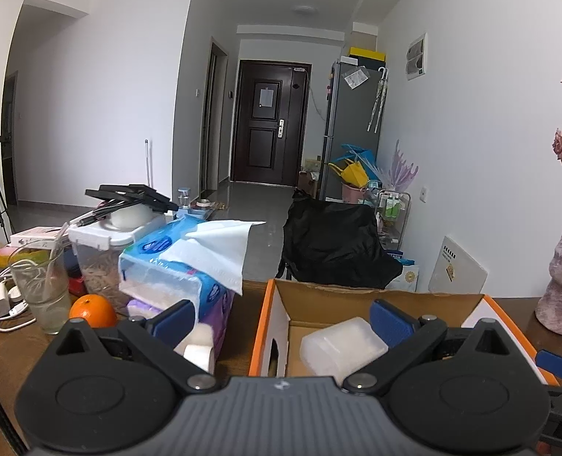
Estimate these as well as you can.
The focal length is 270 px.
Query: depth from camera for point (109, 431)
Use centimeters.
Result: ~3.5 centimeters
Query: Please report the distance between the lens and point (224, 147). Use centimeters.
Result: ~416.6 centimeters
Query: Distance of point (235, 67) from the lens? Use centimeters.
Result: ~390.2 centimeters
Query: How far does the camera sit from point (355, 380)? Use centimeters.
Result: ~5.9 centimeters
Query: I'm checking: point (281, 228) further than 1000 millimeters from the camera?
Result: yes
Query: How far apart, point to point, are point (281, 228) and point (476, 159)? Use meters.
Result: ~2.052 meters
